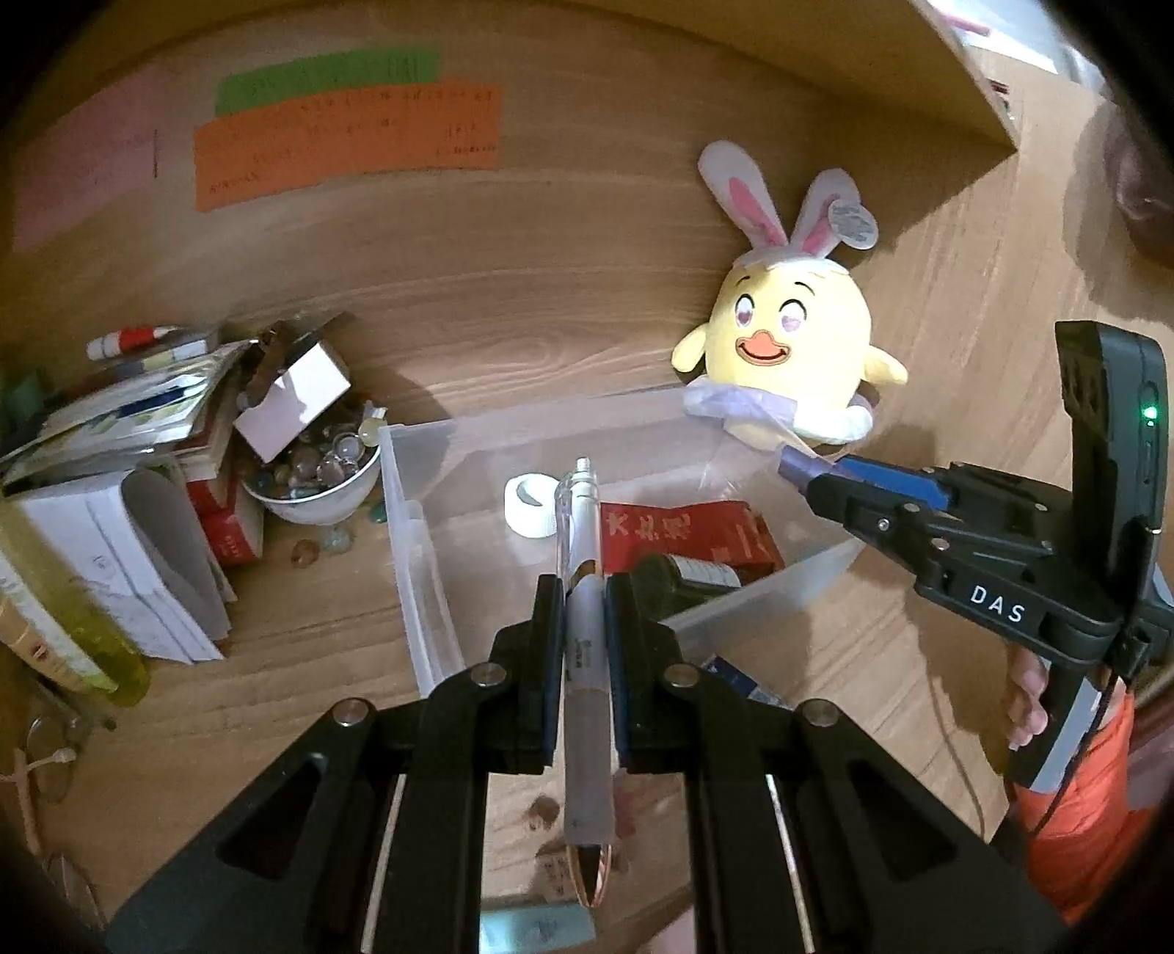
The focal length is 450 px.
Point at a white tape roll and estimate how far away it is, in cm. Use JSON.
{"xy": [532, 492], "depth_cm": 29.2}
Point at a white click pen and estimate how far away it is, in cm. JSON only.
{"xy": [588, 823], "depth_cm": 7.2}
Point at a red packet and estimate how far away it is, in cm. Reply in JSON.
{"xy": [723, 531], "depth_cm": 27.2}
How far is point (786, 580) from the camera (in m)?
0.193
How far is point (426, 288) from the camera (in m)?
0.288
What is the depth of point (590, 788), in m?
0.079
